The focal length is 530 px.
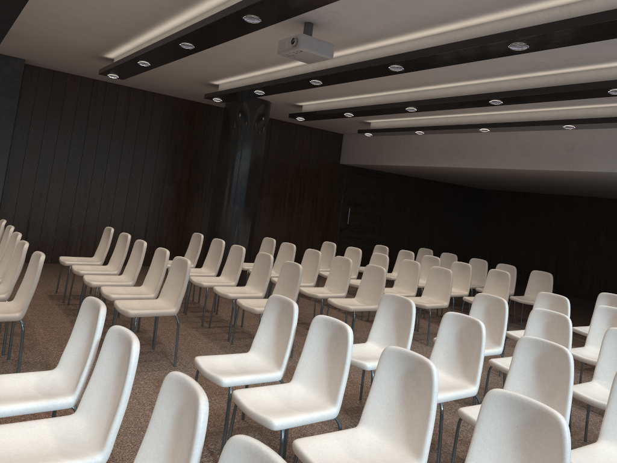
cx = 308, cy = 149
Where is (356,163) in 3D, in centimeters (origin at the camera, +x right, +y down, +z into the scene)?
(107, 29, 1177)

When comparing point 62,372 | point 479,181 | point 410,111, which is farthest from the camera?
point 479,181

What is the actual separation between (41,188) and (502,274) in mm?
7303

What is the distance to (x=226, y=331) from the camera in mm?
5875

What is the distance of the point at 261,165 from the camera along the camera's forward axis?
911 cm

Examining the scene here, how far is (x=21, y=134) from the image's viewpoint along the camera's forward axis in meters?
8.44

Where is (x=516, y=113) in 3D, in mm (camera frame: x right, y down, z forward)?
(2968, -517, 7529)

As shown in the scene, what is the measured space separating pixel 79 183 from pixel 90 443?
24.3 ft

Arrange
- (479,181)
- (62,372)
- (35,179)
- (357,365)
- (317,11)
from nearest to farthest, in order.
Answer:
1. (62,372)
2. (357,365)
3. (317,11)
4. (35,179)
5. (479,181)

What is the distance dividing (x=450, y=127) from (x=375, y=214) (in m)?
5.03

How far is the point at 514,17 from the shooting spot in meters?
4.04

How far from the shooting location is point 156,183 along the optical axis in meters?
9.72

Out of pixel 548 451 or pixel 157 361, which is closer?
pixel 548 451

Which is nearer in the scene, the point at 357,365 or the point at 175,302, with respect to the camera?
the point at 357,365

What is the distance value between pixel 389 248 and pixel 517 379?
9.92 meters

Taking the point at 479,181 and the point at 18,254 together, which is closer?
the point at 18,254

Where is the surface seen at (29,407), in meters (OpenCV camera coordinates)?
(-1.30, 1.20, 2.46)

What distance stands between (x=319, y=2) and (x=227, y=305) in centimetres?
487

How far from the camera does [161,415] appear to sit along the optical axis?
1.94m

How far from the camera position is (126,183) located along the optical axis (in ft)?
30.8

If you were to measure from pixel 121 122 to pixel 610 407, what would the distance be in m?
8.37

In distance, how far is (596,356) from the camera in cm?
494

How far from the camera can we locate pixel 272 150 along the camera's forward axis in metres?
11.2
